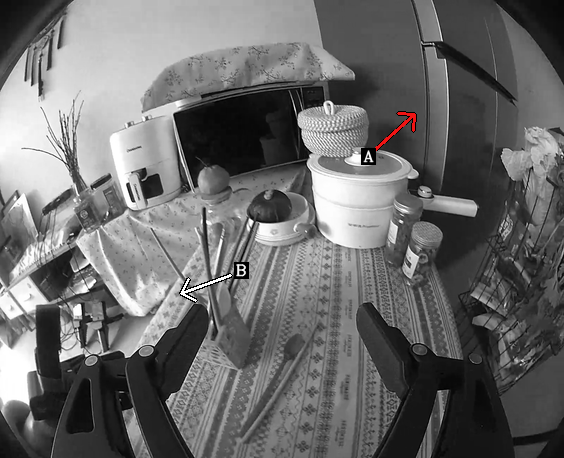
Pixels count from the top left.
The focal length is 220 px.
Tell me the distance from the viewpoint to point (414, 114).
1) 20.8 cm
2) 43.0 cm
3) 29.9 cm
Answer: 2) 43.0 cm
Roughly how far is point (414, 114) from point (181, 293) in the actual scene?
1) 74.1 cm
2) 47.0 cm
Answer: 1) 74.1 cm
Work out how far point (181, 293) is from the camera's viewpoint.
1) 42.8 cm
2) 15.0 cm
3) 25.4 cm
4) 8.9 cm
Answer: 1) 42.8 cm
